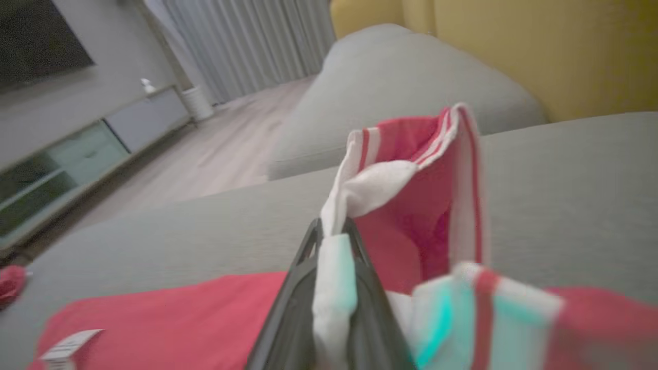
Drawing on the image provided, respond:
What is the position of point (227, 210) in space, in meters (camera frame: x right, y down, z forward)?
(-0.133, 0.007, 0.331)

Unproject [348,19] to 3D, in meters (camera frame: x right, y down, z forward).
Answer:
(0.177, -1.696, 2.277)

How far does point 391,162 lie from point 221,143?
219.4 centimetres

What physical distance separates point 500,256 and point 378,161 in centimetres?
11.5

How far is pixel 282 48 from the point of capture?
3.191 meters

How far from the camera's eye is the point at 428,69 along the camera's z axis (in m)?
0.620

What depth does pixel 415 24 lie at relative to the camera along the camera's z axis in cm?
158.8

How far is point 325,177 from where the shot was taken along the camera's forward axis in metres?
0.333

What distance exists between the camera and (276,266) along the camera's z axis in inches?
8.49

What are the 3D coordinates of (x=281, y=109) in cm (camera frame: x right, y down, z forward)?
(-43.2, -87.7, 230.8)

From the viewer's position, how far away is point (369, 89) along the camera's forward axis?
62.2 centimetres

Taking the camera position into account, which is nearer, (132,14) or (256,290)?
(256,290)

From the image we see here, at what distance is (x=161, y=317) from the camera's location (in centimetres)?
19.4

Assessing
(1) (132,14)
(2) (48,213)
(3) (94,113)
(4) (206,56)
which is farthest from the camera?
(4) (206,56)

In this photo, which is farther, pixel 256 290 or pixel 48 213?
pixel 48 213

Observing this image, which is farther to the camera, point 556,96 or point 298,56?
point 298,56

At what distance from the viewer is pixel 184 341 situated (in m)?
0.171

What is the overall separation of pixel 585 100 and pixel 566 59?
74 millimetres

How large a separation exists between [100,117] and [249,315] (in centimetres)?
244.9

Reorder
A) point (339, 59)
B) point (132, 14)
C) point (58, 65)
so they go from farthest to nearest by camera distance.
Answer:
point (132, 14) > point (58, 65) > point (339, 59)

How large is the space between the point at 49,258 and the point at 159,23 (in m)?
3.469

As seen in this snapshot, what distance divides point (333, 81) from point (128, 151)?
203.3 centimetres

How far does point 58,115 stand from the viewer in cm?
183.8
